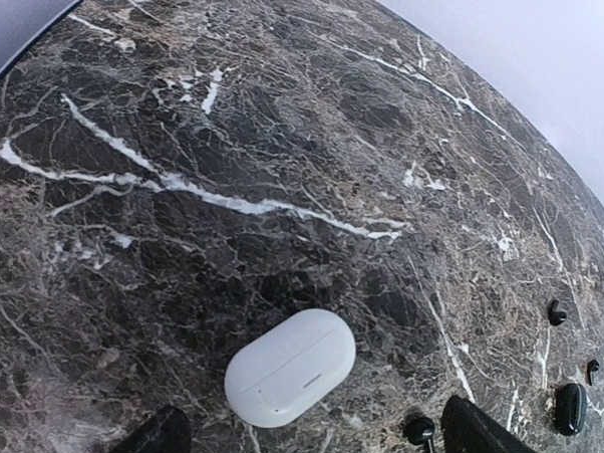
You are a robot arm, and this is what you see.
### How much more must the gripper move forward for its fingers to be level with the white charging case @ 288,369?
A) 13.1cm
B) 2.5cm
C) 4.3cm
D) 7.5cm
C)

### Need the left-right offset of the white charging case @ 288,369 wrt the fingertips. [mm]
Left by 12mm.

